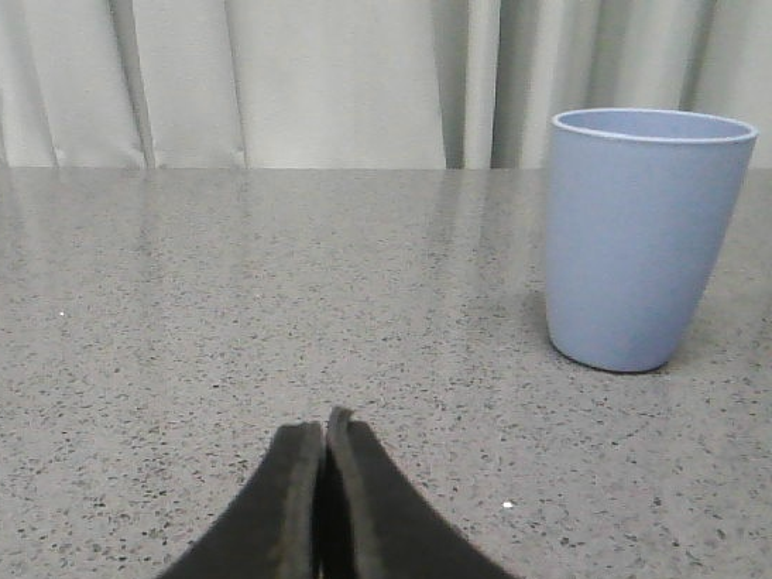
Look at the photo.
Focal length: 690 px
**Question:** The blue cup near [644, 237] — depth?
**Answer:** 27.2 cm.

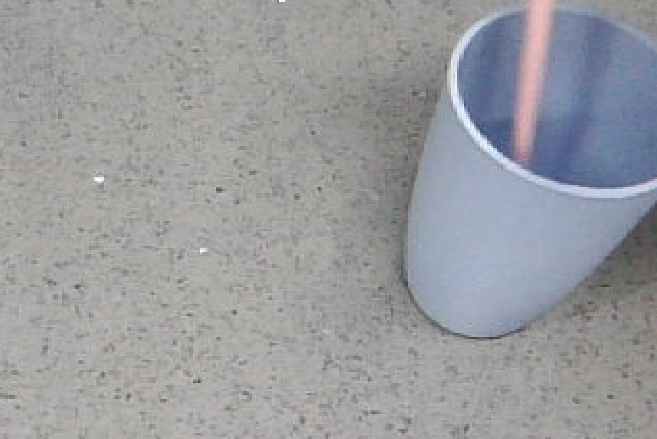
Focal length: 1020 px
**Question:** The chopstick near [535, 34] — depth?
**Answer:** 31.3 cm.

